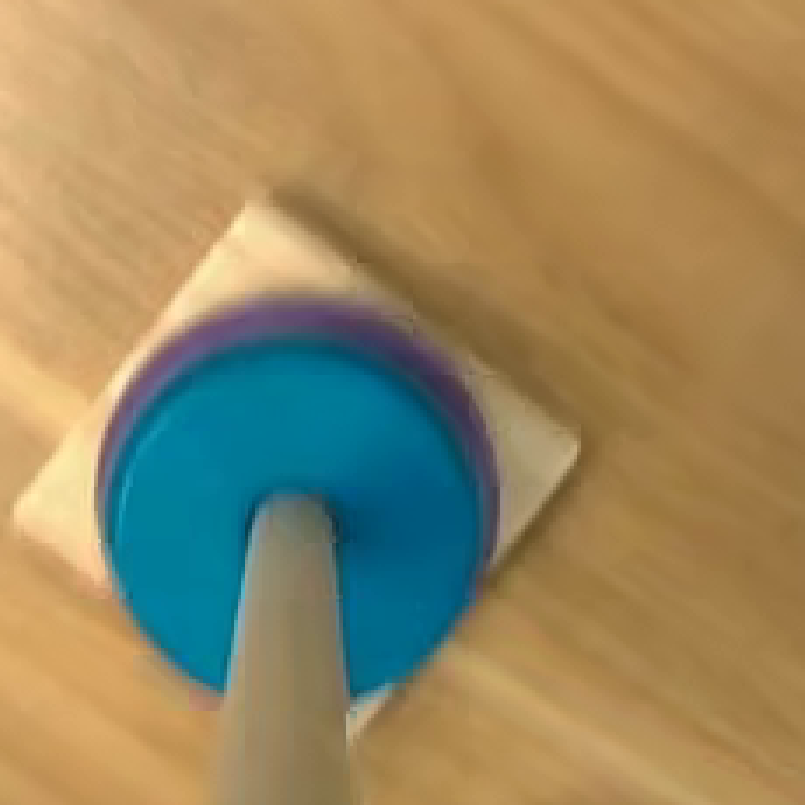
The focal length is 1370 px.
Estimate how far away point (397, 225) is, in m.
0.29
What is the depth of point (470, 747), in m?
0.30
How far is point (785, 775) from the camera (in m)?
0.29
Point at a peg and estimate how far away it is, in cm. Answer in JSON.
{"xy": [278, 764], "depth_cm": 13.2}
